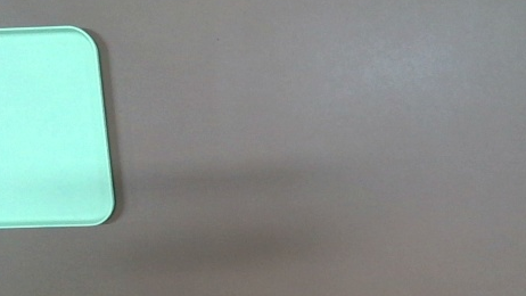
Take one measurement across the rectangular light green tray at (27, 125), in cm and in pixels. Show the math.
True span ~ 26.7 cm
Edges: (25, 28), (31, 225)
Span in the image = sqrt((31 - 25)**2 + (225 - 28)**2) = 197 px
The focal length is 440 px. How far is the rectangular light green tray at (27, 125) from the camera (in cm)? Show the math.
Distance = focal length * true span / span in the image = 440 * 26.7 / 197 = 59.6 cm
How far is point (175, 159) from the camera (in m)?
0.60
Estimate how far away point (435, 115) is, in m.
0.58
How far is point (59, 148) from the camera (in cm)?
59.8
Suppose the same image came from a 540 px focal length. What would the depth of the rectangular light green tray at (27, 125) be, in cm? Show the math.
Distance = focal length * true span / span in the image = 540 * 26.7 / 197 = 73.2 cm
